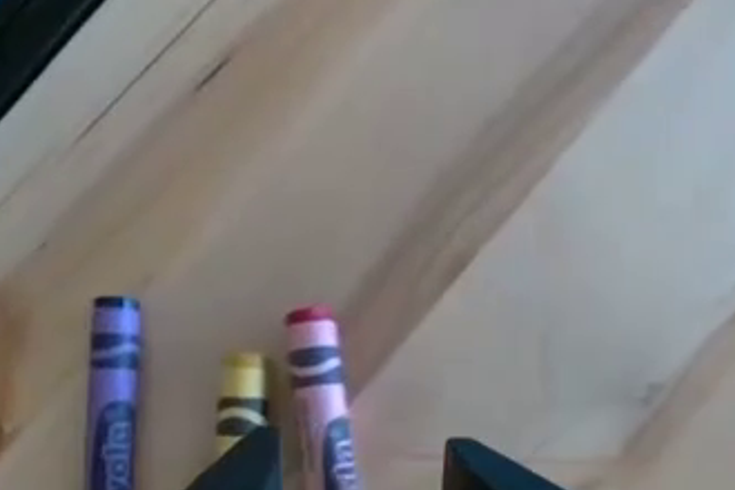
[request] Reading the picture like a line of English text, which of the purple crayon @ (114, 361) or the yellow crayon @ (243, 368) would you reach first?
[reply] The purple crayon
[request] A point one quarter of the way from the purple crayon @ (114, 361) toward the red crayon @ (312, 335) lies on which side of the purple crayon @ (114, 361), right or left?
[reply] Right
